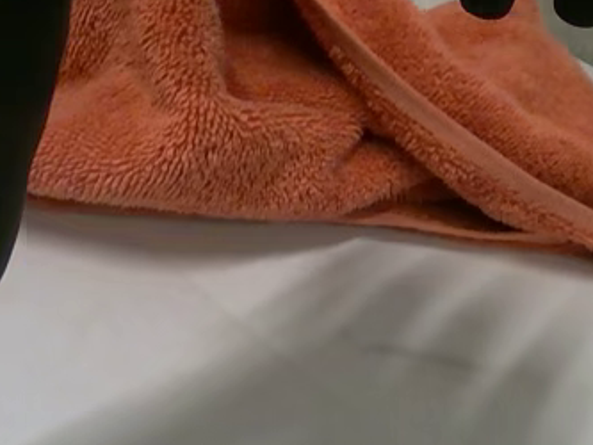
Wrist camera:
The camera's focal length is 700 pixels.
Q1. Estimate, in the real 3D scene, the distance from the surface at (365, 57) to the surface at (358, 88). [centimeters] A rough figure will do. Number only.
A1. 1

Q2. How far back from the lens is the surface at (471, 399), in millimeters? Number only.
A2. 202

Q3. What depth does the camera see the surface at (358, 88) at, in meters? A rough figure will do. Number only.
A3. 0.25

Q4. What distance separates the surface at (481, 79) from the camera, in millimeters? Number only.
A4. 253

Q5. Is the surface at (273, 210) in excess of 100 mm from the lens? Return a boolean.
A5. true

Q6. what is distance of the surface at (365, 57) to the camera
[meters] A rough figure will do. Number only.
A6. 0.24

